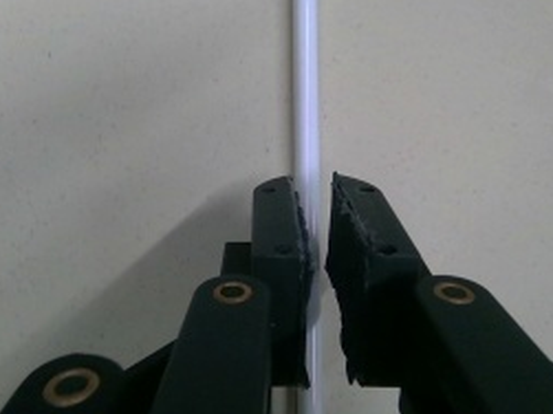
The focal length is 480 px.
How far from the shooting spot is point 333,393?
0.103 metres

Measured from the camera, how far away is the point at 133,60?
12.4cm

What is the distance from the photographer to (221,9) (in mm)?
134

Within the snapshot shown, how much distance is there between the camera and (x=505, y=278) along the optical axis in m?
0.129

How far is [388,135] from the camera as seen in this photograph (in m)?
0.134

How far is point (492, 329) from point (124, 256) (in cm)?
7.8

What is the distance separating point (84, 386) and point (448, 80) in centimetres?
13.0

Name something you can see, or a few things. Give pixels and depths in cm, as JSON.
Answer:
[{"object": "white chopstick", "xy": [305, 56], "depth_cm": 13.5}]

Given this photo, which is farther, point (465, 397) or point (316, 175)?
point (316, 175)

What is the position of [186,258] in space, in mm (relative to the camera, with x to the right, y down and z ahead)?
(-21, 12, 112)

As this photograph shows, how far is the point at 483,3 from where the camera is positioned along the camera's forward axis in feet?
0.517

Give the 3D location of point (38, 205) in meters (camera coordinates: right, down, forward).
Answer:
(-0.054, 0.000, 0.108)

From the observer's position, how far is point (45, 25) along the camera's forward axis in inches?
4.76

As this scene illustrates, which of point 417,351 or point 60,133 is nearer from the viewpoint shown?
point 417,351

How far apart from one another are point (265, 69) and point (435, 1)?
0.066m

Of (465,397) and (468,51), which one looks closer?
(465,397)

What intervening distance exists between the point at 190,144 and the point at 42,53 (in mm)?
44

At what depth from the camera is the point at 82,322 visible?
103 mm
